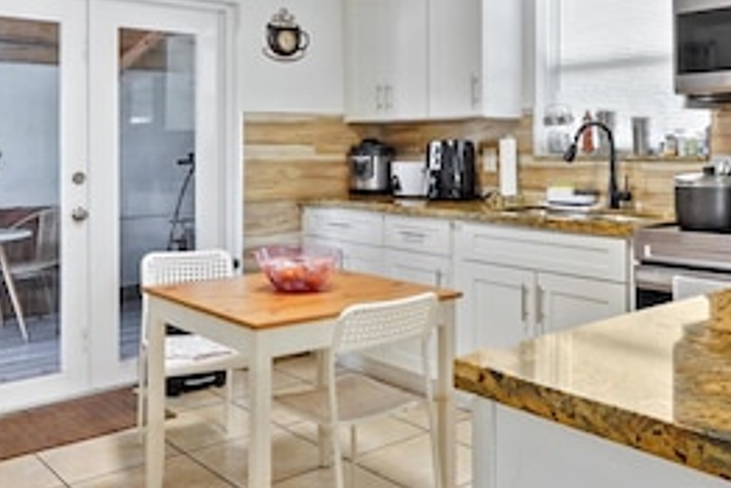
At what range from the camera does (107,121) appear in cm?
400

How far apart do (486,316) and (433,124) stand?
1443mm

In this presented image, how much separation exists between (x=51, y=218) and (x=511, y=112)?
2.30 metres

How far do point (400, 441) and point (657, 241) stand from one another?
49.7 inches

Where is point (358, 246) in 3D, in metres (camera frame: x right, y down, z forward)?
(-0.04, 0.00, 4.35)

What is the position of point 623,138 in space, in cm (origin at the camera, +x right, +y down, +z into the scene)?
(121, -51, 385)

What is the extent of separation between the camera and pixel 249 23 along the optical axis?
4.39m

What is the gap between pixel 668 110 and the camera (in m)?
3.70

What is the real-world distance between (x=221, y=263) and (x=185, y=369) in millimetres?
578

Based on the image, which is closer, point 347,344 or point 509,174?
point 347,344

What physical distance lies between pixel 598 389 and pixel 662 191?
114 inches

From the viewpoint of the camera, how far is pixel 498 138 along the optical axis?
437 cm

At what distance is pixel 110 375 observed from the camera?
13.6 feet

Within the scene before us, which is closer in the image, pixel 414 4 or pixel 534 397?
pixel 534 397

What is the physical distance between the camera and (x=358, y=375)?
429 cm

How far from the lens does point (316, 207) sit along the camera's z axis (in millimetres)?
4581

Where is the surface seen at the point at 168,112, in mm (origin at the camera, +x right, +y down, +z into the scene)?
(-1025, -694, 4252)

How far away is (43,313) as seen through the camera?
391cm

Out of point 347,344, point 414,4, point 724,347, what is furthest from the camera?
point 414,4

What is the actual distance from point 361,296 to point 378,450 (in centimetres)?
101

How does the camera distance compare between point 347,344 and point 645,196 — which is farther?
point 645,196

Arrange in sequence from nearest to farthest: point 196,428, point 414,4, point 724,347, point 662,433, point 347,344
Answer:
point 662,433 → point 724,347 → point 347,344 → point 196,428 → point 414,4

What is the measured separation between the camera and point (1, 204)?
3743 millimetres
